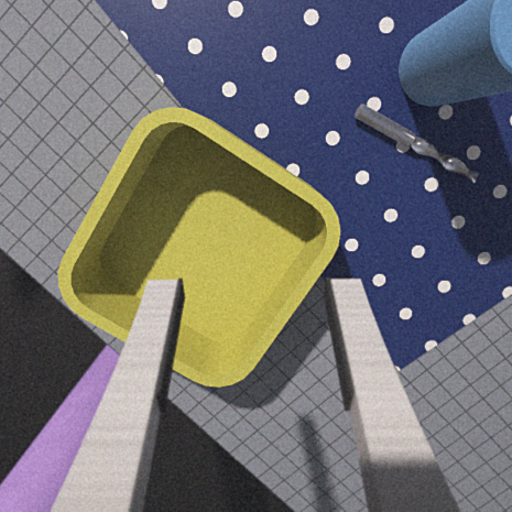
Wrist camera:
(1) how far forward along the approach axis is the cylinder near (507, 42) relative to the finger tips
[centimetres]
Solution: I'd say 5.8cm.
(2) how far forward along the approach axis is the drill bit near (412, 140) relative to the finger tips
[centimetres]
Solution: I'd say 11.8cm.
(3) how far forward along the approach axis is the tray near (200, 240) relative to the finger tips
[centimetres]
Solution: I'd say 10.3cm.
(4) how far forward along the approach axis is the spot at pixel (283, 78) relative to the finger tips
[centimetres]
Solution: I'd say 13.7cm.
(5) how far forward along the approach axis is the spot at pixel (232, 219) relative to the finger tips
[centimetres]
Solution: I'd say 10.7cm.
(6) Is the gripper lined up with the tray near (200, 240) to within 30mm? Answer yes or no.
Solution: No.
